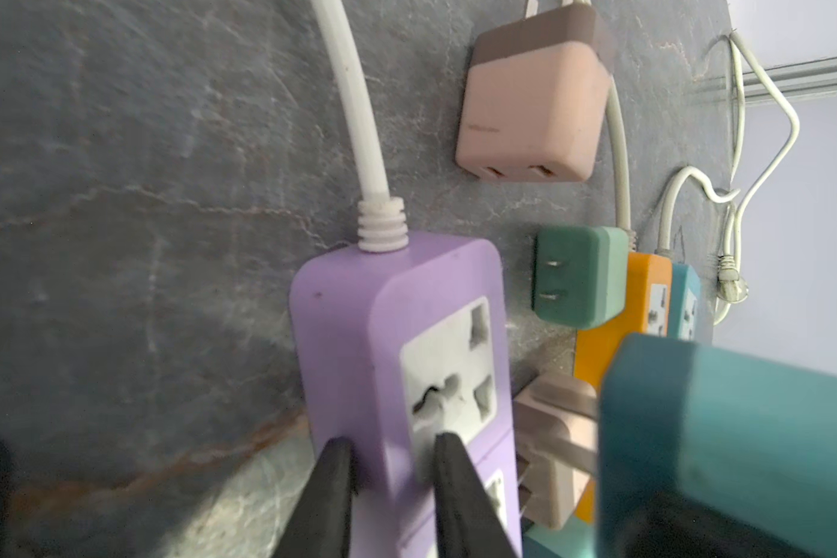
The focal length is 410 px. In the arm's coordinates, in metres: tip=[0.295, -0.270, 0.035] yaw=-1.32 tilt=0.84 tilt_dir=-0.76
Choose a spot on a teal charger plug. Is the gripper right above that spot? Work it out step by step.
Teal charger plug: at (766, 438)
Spot straight below the gripper: (379, 464)
Gap right in the picture ≈ 0.016 m
Gap up in the picture ≈ 0.025 m
Picture right, in the arm's axes = (cos(yaw), sin(yaw)) = (cos(-1.32), sin(-1.32)) = (0.248, -0.969)
Picture up, in the arm's axes = (-sin(yaw), cos(yaw)) = (0.969, 0.248)
Move = gap right × picture right + gap up × picture up = 0.016 × (0.248, -0.969) + 0.025 × (0.969, 0.248) = (0.028, -0.009) m
New position = tip + move = (0.295, -0.270) + (0.028, -0.009) = (0.323, -0.279) m
Distance to move = √(0.028² + (-0.009)²) = 0.029 m
Lined up (within 0.02 m)? 0.029 ≥ 0.02, so no
